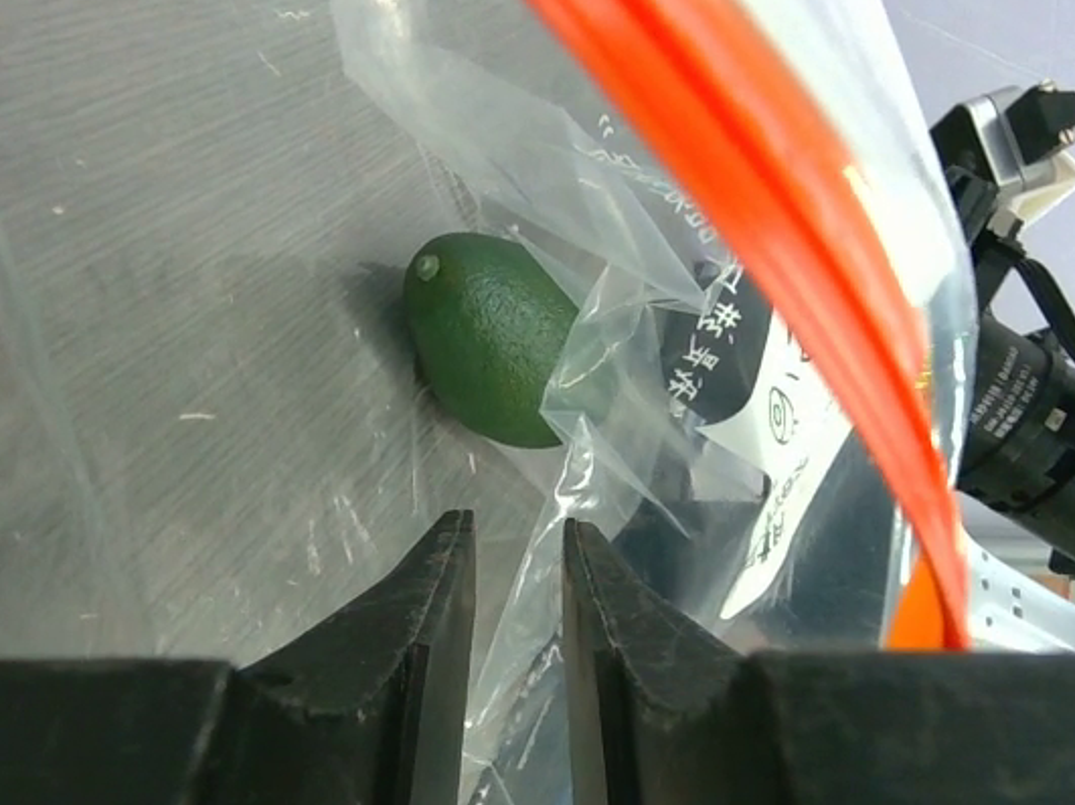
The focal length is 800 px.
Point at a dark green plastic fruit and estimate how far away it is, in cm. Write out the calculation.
Position in the image: (488, 314)
Edges: (471, 427), (499, 239)
Size in the image = √((499 - 471)² + (427 - 239)²) = 190 px
Physical size ≈ 5.8 cm
Depth = focal length × physical size / size in the image = 800 × 5.8 / 190 = 24.4 cm
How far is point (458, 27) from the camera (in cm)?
29.1
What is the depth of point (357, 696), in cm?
6.7
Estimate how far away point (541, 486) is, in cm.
33.7
